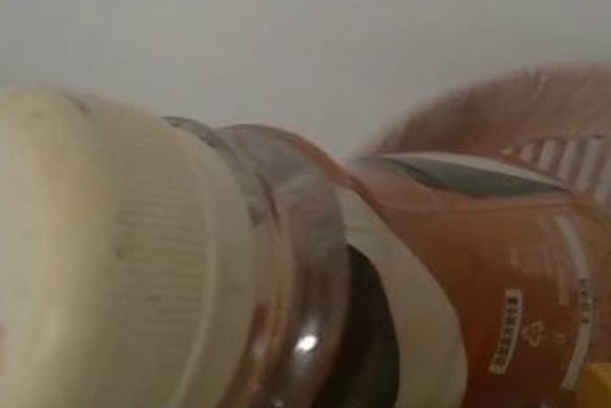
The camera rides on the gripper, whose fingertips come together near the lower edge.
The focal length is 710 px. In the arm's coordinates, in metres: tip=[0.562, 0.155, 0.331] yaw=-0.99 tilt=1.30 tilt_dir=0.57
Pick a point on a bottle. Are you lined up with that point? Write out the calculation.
Bottle: pixel (110, 288)
Going straight down, the gripper lands at: (358, 402)
Offset right in the image ≈ -0.021 m
Offset up in the image ≈ -0.015 m (measured in the arm's xy plane; from this camera angle, the point appears above the landing spot)
Image right, in the arm's axes = (cos(yaw), sin(yaw)) = (cos(-0.99), sin(-0.99)) = (0.549, -0.836)
Image up, in the arm's axes = (-sin(yaw), cos(yaw)) = (0.836, 0.549)
Move = offset right × image right + offset up × image up = -0.021 × (0.549, -0.836) + (-0.015) × (0.836, 0.549) = (-0.024, 0.009) m
New position = tip + move = (0.562, 0.155) + (-0.024, 0.009) = (0.538, 0.164) m
Distance to move = √((-0.024)² + 0.009²) = 0.026 m
Lined up (within 0.02 m)? 0.026 ≥ 0.02, so no
